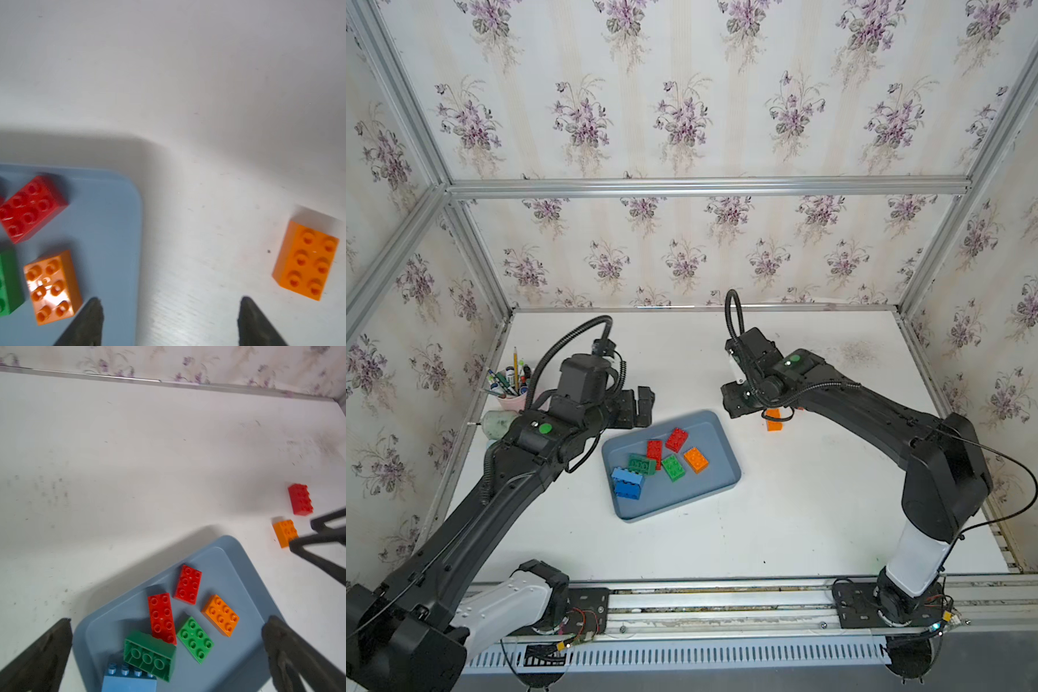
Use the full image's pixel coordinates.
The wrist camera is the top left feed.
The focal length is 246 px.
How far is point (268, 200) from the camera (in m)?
0.21
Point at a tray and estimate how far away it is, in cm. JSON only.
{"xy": [106, 218], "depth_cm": 22.1}
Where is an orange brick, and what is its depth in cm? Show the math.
Pixel: (306, 260)
Endpoints: (294, 292), (315, 230)
Size in pixels = √((315 − 294)² + (292 − 230)²) = 65 px
Physical size ≈ 4.7 cm
Depth = focal length × physical size ÷ size in pixels = 246 × 4.7 ÷ 65 = 17.8 cm
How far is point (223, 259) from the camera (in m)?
0.21
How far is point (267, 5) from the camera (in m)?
0.21
